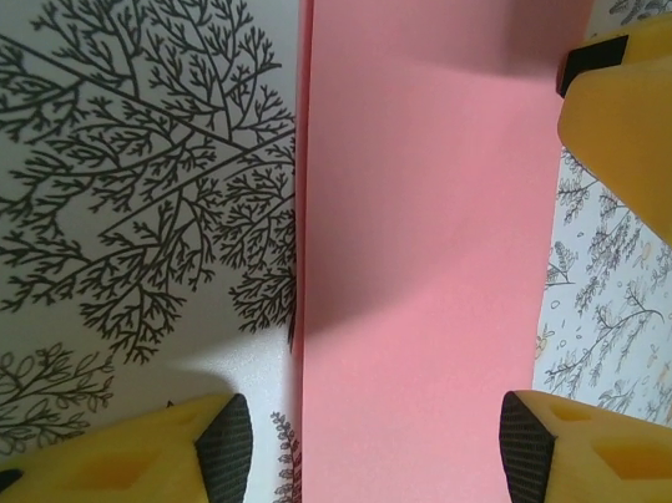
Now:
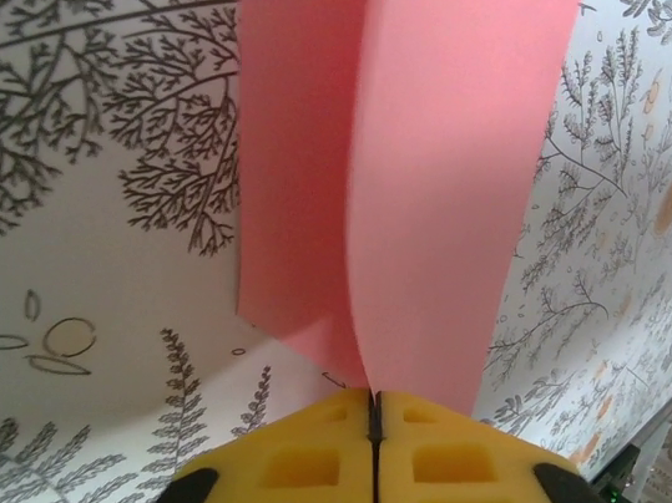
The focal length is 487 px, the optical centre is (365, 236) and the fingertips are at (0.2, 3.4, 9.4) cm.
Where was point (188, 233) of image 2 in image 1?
[286, 326]
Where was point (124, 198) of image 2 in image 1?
[234, 310]
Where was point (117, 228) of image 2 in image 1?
[231, 336]
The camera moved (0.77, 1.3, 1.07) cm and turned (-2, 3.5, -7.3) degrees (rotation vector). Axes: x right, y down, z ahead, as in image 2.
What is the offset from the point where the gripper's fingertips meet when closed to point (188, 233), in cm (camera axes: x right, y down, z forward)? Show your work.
Same point in image 1: (286, 326)
Lens distortion: small
Without the rotation = (286, 326) rotated by (2, -3.5, 7.3) degrees = (246, 297)
Disparity in y = 297 - 233 = 64 px
Pixels from centre = 297 - 236 = 61 px
Depth = (focal length * move down - pixels from centre * move ahead) / disparity = (487 * 1.3 - 61 * 1.07) / 64 = (633.1 - 65.27) / 64 = 567.83 / 64 = 8.9 cm
Right of the camera = (x - centre x) * depth / focal length = (188 - 365) * 8.9 / 487 = -3.2 cm
Down from the camera = (y - centre y) * depth / focal length = (233 - 236) * 8.9 / 487 = -0.1 cm
From the fingertips = (right, down, depth) - fingertips = (-3.2, -0.1, 8.9) - (0.2, 3.4, 9.4) = (-3.4, -3.5, -0.5) cm
Is that point where the fingertips would close? no
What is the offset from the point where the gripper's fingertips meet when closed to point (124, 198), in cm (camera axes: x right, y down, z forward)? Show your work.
Same point in image 1: (234, 310)
Lens distortion: small
Without the rotation = (234, 310) rotated by (2, -3.5, 7.3) degrees = (195, 275)
Disparity in y = 275 - 198 = 77 px
Pixels from centre = 275 - 236 = 39 px
Depth = (focal length * move down - pixels from centre * move ahead) / disparity = (487 * 1.3 - 39 * 1.07) / 77 = (633.1 - 41.73) / 77 = 591.37 / 77 = 7.7 cm
Right of the camera = (x - centre x) * depth / focal length = (124 - 365) * 7.7 / 487 = -3.8 cm
Down from the camera = (y - centre y) * depth / focal length = (198 - 236) * 7.7 / 487 = -0.6 cm
From the fingertips = (right, down, depth) - fingertips = (-3.8, -0.6, 7.7) - (0.2, 3.4, 9.4) = (-4.0, -4.0, -1.7) cm
Is that point where the fingertips would close? no
